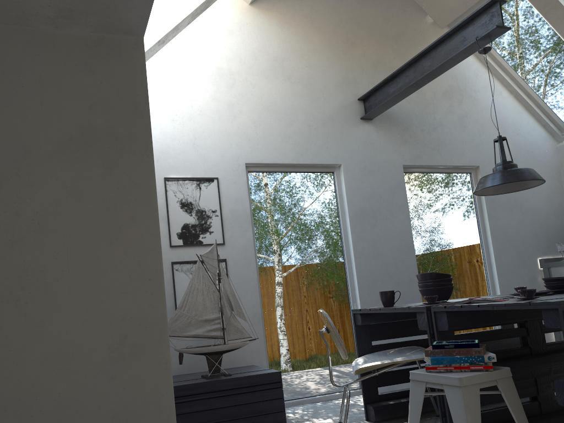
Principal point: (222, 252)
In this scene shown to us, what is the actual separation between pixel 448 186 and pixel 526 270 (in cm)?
122

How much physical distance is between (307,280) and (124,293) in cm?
265

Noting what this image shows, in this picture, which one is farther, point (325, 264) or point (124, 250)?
point (325, 264)

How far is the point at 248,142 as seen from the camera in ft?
14.0

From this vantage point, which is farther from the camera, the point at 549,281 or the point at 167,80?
the point at 167,80

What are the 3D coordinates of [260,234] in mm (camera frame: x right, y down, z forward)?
(343, -158, 4292)

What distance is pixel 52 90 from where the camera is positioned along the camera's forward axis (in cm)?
202

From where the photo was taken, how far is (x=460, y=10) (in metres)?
4.91

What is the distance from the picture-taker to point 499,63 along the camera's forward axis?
5.26 metres

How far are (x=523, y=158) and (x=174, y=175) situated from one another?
3.95 m

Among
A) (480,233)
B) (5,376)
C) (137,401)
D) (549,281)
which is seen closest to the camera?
(5,376)

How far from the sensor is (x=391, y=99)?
427cm

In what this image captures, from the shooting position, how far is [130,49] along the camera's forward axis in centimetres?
215

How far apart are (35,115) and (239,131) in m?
2.51

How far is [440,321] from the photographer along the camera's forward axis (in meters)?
2.71

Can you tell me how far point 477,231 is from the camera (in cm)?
505

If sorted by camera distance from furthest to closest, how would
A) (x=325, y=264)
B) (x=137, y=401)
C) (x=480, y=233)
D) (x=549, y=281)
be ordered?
(x=480, y=233)
(x=325, y=264)
(x=549, y=281)
(x=137, y=401)

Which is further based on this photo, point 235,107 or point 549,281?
point 235,107

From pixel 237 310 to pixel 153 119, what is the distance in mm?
1743

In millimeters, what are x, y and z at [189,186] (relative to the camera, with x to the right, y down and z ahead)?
(-273, -550, 4036)

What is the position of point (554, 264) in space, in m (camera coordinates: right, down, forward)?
(3.44, 0.12, 4.99)

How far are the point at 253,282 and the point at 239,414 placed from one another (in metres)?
1.20

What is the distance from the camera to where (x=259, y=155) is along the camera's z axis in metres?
4.29
